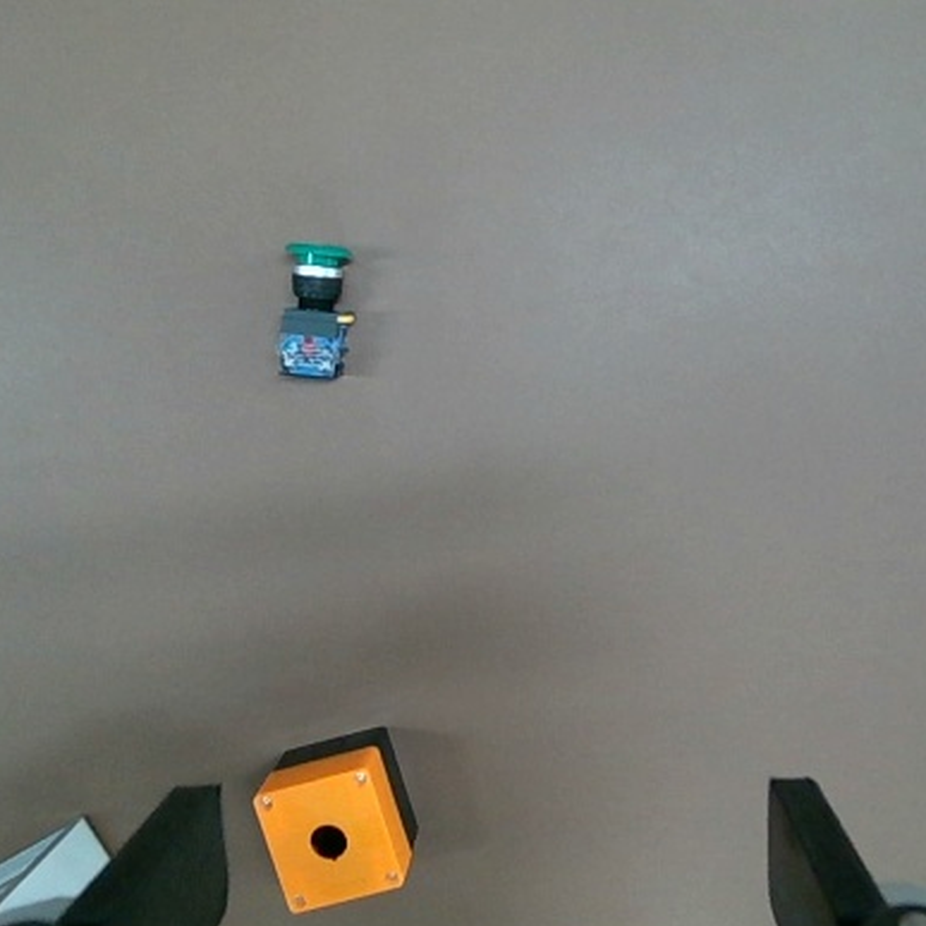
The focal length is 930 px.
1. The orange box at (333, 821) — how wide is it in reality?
It's about 8.4 centimetres across.
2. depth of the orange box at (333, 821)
Roughly 54.9 centimetres.
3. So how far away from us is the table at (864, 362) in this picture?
Roughly 57.2 centimetres.
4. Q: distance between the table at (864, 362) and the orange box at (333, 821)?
Best guess: 42.6 centimetres.
